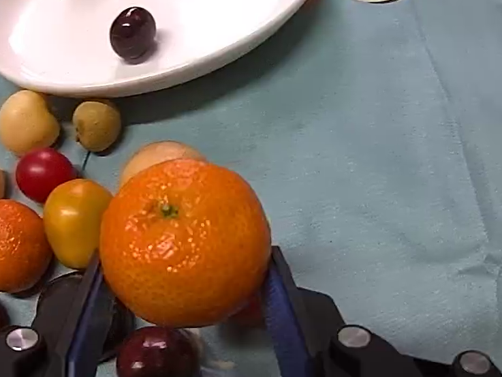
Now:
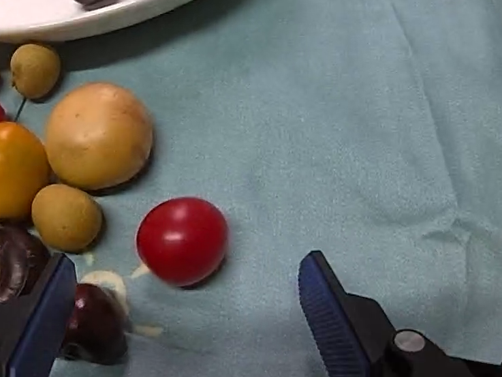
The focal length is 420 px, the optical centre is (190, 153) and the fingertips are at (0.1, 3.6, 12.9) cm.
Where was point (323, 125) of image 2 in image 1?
[368, 173]
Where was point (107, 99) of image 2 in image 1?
[173, 157]
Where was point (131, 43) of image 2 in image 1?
[186, 98]
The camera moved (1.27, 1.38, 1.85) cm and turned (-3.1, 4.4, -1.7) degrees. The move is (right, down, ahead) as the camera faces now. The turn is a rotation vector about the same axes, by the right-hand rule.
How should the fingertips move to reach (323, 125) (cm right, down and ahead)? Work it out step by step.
Match in image 1: (368, 173)
Lens distortion: too large to triangulate
Depth: about 17.4 cm
Right of the camera: about 5.8 cm
Down from the camera: about -1.2 cm
Offset = (right, down, depth) - fingertips = (5.8, -1.2, 17.4) - (0.1, 3.6, 12.9) = (5.7, -4.8, 4.5) cm
Between the fingers? no
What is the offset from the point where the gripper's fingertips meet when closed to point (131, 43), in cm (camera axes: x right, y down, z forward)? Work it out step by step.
Match in image 1: (186, 98)
Lens distortion: too large to triangulate
Depth: about 22.0 cm
Right of the camera: about -3.2 cm
Down from the camera: about -5.9 cm
Offset = (right, down, depth) - fingertips = (-3.2, -5.9, 22.0) - (0.1, 3.6, 12.9) = (-3.3, -9.5, 9.1) cm
Between the fingers? no
